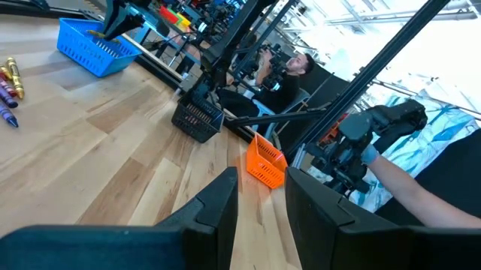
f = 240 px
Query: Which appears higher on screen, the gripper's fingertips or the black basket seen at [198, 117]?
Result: The black basket seen at [198, 117] is higher in the image.
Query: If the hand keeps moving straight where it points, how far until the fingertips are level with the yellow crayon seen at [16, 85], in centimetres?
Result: Roughly 22.2cm.
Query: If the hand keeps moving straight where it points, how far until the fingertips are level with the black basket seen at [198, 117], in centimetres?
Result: Roughly 41.2cm.
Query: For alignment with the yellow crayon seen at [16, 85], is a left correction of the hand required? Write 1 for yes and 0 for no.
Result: 1
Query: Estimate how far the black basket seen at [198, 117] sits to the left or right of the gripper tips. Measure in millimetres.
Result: 108mm left, approximately.
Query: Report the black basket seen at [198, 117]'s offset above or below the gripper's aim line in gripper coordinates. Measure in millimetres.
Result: Shift 84mm down.
